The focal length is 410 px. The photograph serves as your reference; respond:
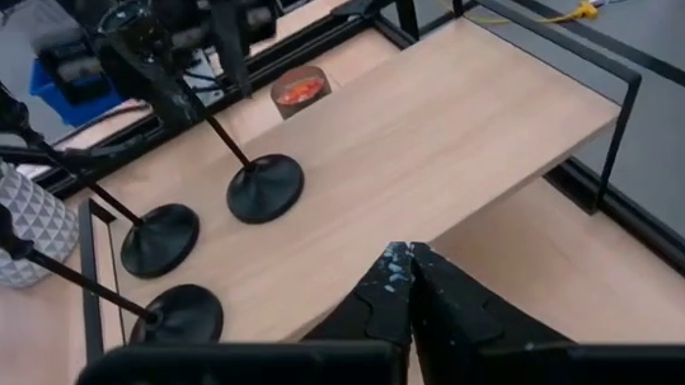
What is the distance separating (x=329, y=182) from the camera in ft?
1.122

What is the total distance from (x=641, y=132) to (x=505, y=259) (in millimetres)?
1357

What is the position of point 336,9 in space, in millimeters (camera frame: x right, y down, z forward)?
(-11, -333, 750)

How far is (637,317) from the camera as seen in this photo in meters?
0.342

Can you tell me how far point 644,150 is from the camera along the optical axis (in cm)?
134.9

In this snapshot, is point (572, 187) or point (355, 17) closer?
point (572, 187)

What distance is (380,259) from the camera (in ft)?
0.307

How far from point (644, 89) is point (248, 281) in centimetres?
176.2

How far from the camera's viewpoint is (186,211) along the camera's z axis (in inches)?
14.15

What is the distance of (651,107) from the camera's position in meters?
1.440

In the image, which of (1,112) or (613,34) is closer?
(1,112)

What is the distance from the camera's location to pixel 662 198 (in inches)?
48.50

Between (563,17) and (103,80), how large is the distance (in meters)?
2.126

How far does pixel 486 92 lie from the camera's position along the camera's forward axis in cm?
34.9

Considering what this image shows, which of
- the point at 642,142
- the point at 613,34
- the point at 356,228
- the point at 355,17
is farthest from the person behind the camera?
the point at 613,34

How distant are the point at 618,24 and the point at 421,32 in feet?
2.963

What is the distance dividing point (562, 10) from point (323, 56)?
1745 millimetres

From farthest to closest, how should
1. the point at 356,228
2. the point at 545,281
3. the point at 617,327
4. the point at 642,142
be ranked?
1. the point at 642,142
2. the point at 545,281
3. the point at 617,327
4. the point at 356,228

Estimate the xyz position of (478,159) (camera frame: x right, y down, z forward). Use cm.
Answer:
(10.4, -2.5, 31.0)

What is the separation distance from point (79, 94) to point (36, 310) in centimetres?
39.5

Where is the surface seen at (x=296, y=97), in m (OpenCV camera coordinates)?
(-0.057, -0.120, 0.524)

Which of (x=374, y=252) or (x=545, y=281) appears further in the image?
(x=545, y=281)

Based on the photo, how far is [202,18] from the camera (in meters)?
0.335
